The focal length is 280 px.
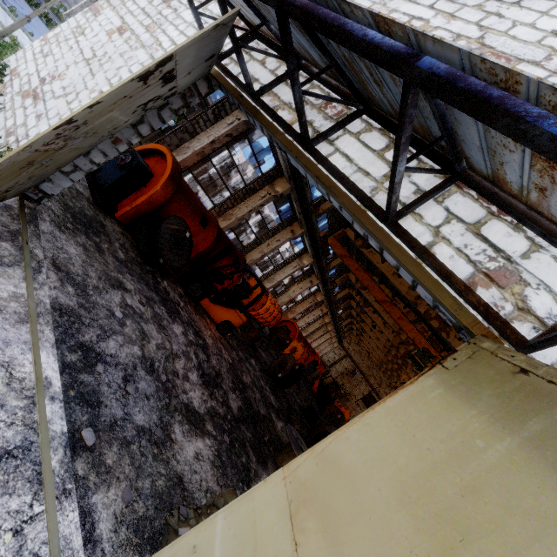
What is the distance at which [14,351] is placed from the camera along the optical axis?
10.2 ft

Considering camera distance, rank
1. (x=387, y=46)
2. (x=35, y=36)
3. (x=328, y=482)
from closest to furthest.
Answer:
(x=387, y=46) < (x=328, y=482) < (x=35, y=36)

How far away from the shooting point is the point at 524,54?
3.21 meters

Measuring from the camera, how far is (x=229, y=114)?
38.8ft

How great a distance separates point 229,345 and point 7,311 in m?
7.74

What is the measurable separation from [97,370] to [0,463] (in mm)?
1521

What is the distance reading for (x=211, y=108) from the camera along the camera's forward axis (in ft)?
37.1

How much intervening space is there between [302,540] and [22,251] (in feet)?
16.2

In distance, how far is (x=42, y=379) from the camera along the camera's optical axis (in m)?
3.13

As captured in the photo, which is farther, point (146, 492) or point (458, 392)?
point (146, 492)

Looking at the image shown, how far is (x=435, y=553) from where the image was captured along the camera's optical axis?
1.22 m

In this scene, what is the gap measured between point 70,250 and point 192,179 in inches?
1306

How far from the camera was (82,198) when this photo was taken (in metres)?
6.85

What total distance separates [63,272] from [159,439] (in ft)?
10.3

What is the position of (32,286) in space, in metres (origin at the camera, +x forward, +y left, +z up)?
(3.80, 3.35, -0.11)

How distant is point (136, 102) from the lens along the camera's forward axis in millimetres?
3398

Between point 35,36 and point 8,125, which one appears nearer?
point 8,125

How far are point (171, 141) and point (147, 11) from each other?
5.04 m

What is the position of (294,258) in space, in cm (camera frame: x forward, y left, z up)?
(2344, -135, 172)

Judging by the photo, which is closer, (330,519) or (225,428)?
(330,519)

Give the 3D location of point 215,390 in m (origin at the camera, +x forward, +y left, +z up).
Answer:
(7.25, 1.64, -2.91)

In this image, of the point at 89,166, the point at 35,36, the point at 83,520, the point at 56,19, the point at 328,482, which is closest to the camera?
the point at 328,482

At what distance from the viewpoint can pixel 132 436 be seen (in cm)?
388
